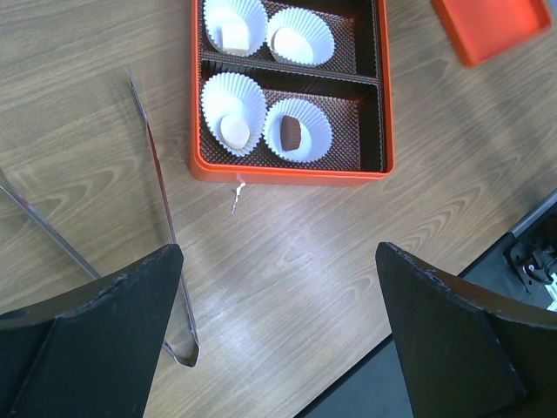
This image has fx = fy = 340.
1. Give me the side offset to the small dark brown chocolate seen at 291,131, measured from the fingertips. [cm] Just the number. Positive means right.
+1.3
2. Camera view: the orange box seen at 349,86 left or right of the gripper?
right
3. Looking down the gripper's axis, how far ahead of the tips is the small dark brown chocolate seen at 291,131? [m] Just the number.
0.206
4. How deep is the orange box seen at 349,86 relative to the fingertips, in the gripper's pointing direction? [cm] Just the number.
25.6
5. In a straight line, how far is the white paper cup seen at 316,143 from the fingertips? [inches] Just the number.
9.1
